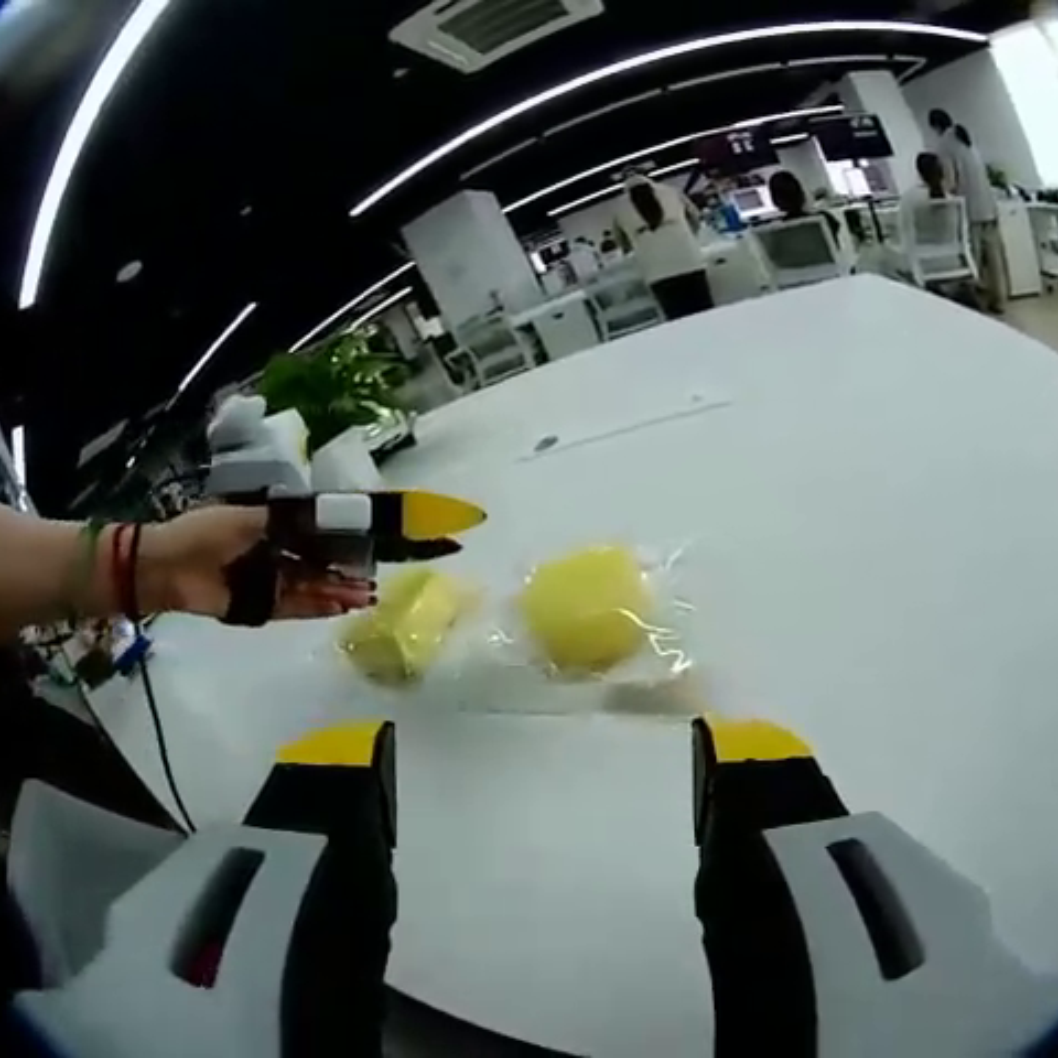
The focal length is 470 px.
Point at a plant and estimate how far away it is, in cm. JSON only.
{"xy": [336, 384], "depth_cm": 76.9}
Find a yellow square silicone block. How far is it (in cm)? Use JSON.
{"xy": [395, 638], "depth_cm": 32.3}
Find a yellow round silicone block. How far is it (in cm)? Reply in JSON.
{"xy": [587, 605], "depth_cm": 26.2}
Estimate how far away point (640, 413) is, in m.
0.583
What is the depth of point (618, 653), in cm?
26.3
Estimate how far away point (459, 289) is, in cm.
529.3
